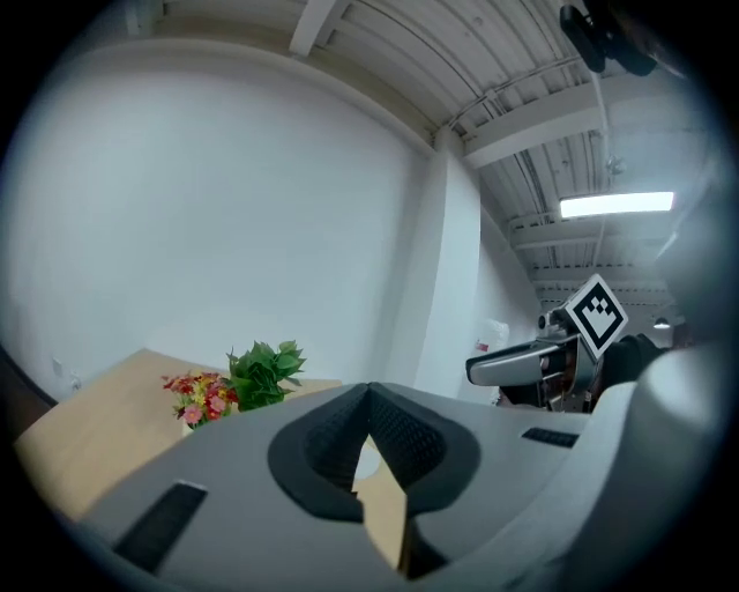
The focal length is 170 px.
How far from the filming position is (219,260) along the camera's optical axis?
67.4 centimetres

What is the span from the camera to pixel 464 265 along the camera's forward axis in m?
1.279

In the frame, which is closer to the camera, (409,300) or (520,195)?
(409,300)

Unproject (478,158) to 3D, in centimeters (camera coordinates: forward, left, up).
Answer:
(135.0, -111.1, 141.8)

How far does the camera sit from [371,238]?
1122 mm

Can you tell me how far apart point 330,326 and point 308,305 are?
17.5cm

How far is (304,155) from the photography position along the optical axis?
864mm

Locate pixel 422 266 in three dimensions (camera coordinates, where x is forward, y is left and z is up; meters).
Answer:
(1.187, -0.359, 0.208)

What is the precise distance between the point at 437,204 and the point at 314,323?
4.050ft

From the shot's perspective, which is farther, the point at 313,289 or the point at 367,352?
the point at 367,352

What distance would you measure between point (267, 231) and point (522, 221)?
3.815 meters

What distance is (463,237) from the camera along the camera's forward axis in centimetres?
128.5

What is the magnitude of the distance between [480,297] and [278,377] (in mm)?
2390

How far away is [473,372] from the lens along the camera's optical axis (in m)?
0.154

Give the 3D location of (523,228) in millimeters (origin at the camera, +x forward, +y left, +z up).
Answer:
(2587, -2934, 1304)

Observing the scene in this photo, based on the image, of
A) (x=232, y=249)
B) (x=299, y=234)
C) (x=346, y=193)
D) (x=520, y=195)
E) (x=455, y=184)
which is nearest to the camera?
(x=232, y=249)

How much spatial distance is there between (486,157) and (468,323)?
5.485 feet

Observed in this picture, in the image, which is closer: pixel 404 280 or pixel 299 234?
pixel 299 234

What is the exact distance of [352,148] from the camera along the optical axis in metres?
1.039

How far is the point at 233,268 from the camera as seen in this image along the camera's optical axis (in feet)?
2.334

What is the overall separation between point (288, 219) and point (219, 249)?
1.252 ft

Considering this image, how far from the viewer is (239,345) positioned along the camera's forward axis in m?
0.718

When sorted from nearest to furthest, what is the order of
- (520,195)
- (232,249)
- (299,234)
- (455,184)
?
(232,249) < (299,234) < (455,184) < (520,195)
